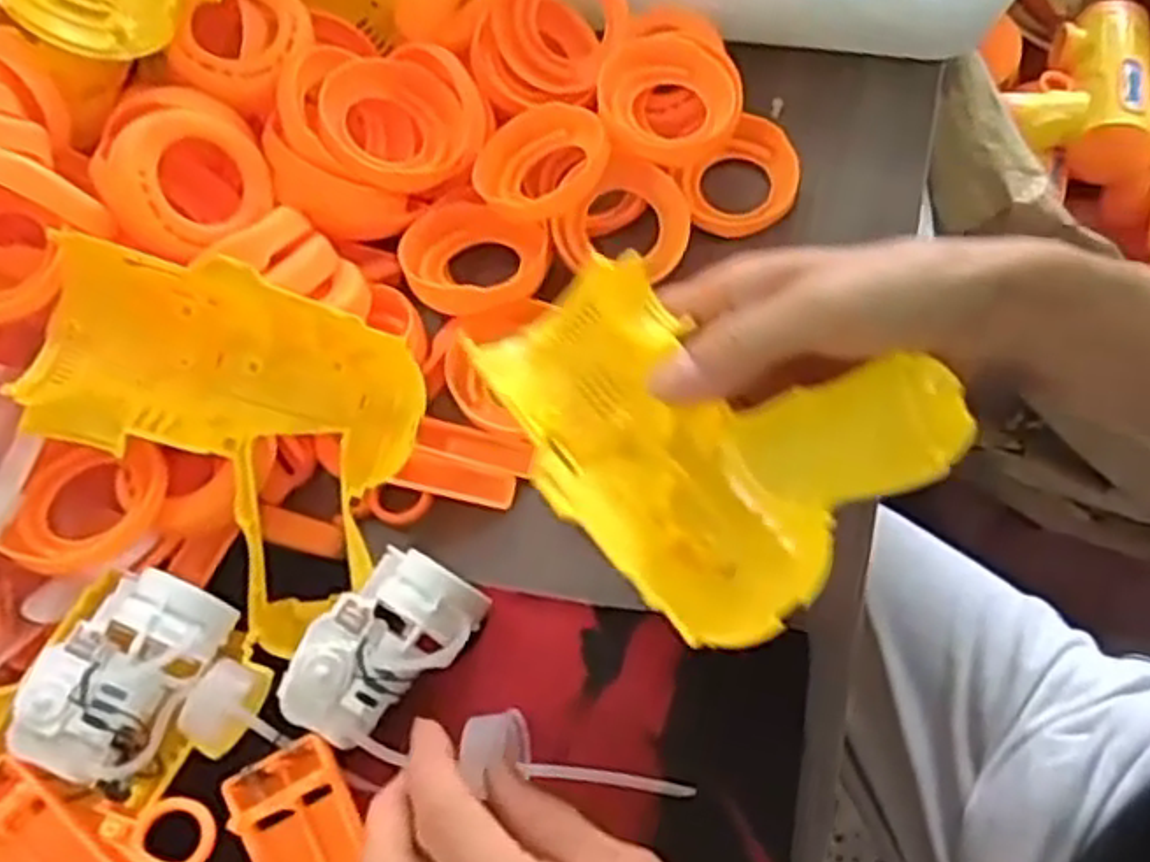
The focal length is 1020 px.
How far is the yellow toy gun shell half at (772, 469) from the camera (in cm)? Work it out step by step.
Opposite edges: (547, 308), (821, 592)
Actual size ≈ 13.1 cm
Apparent size = sqrt((821 - 547)^2 + (592 - 308)^2) = 395 px
Distance = focal length * actual size / apparent size = 1020 * 13.1 / 395 = 33.8 cm
